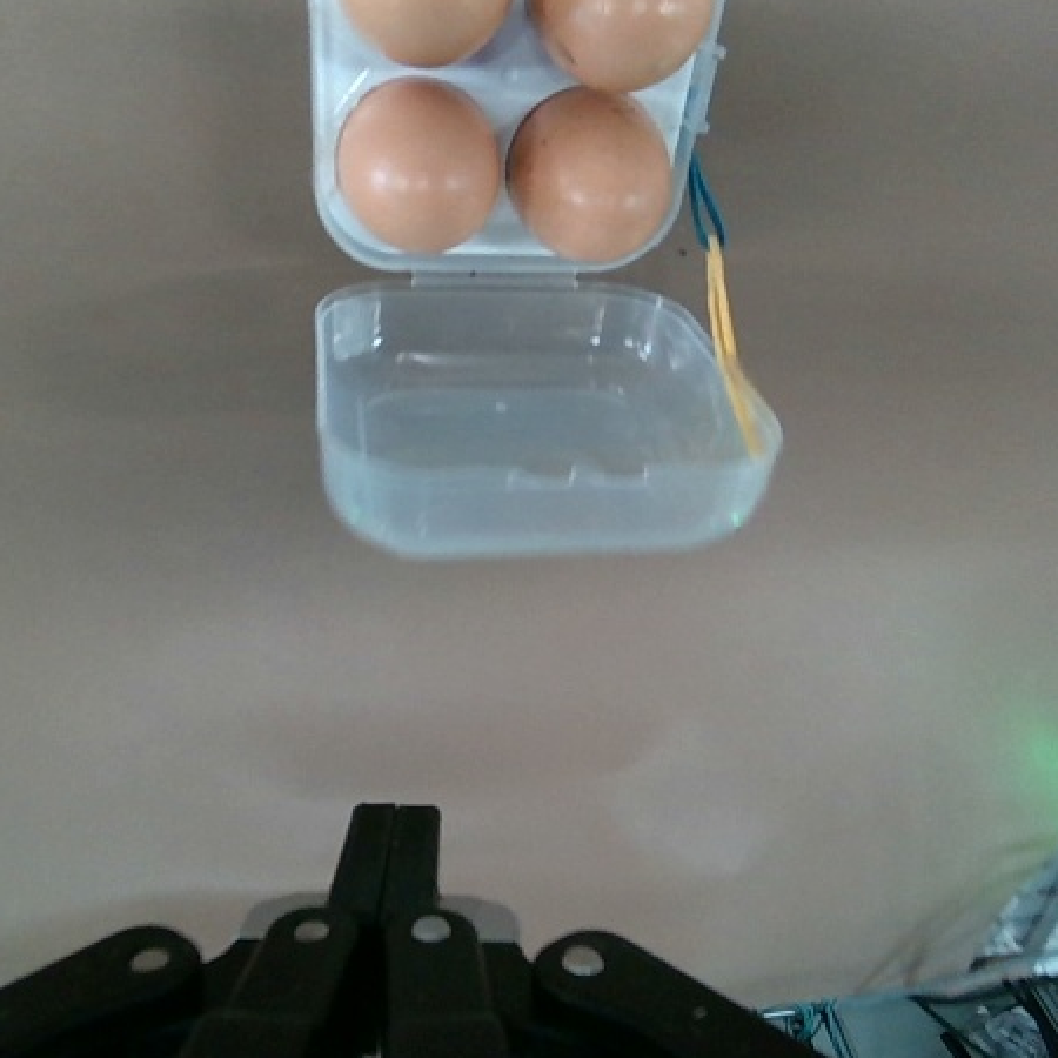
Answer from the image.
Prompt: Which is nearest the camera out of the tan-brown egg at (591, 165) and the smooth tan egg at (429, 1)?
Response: the smooth tan egg

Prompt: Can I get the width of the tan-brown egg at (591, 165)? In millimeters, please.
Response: 44 mm

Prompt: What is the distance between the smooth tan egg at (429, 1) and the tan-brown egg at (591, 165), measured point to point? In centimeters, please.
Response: 6 cm

